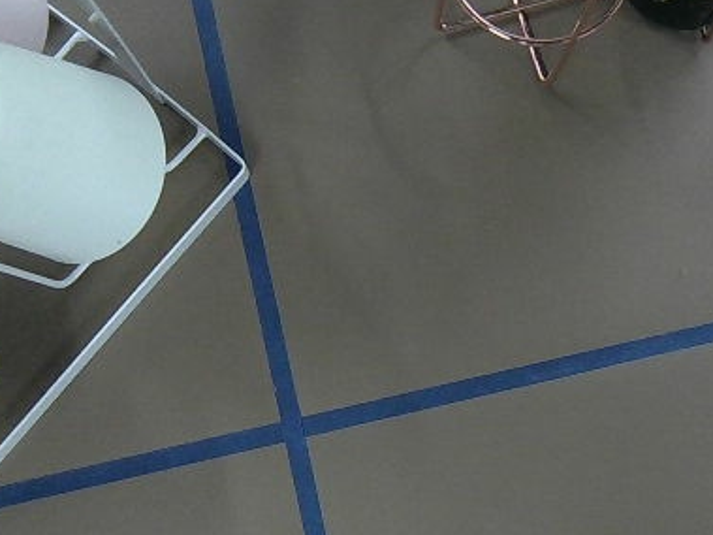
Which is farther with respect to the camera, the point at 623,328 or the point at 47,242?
the point at 623,328

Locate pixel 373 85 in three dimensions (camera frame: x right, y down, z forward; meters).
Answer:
(0.009, -0.091, 0.448)

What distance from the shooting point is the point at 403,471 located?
1.366 feet

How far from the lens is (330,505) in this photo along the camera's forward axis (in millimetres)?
415

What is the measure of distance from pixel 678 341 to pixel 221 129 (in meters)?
0.251

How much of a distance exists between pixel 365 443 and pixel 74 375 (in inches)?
5.59

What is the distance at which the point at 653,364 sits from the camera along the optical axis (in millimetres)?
421

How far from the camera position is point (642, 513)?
1.345 feet

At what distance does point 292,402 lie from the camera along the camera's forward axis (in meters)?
0.423

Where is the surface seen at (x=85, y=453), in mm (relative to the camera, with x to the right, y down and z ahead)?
(-128, 88, 422)

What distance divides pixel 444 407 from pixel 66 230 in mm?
193

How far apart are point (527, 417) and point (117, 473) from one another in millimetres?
198

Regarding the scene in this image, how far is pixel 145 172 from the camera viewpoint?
0.337 metres

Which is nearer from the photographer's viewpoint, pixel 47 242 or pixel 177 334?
pixel 47 242

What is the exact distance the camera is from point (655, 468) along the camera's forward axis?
41.3 cm

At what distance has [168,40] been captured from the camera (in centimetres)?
45.4

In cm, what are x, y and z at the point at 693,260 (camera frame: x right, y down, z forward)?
(16.9, -0.4, 42.9)

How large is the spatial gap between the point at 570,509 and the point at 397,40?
0.817 ft

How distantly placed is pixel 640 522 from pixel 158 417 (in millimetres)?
237

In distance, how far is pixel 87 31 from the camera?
0.452 meters
